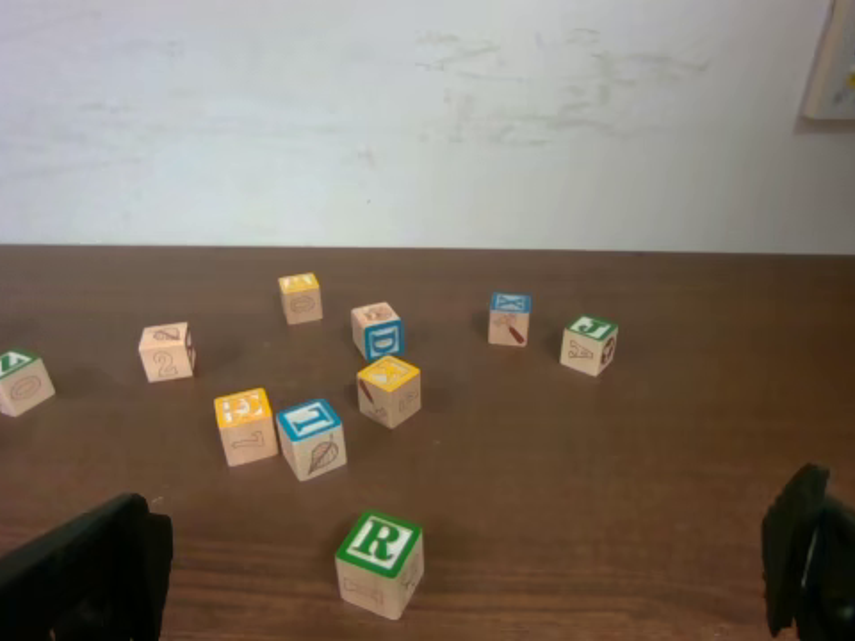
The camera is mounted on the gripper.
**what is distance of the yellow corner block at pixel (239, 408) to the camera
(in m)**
Maybe 0.342 m.

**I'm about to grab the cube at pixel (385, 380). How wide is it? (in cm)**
I'd estimate 4.0 cm.

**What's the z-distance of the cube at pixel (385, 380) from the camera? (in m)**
I'd say 0.367 m.

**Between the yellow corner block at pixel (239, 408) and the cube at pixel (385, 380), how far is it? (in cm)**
Best guess: 8.9 cm.

